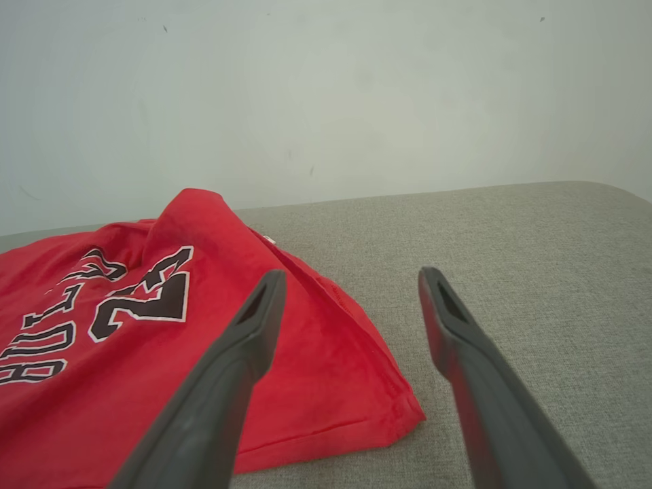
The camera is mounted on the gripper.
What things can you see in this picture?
There is a red jersey with black lettering, a grey surface, a pale wall and two dark gripper fingers.

Let me check the distance from the surface at <420, 173> to the jersey near <132, 339>. Report lengths in cm. No need to be exact. Reply in plain English.
Approximately 47 centimeters.

whats closer to the camera the surface at <431, 141> or the jersey near <132, 339>
Reply in plain English.
The nearer one is the jersey near <132, 339>.

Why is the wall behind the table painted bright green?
The wall isn't bright green; it is a pale, whitish colour.

Of the surface at <43, 107> and the surface at <255, 262>, which has the smaller depth? Reply in plain English.
The closer one is the surface at <255, 262>.

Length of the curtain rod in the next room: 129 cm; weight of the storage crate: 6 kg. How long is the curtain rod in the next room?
The curtain rod is 129 cm long.

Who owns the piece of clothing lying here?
I can't tell from the photo who owns it.

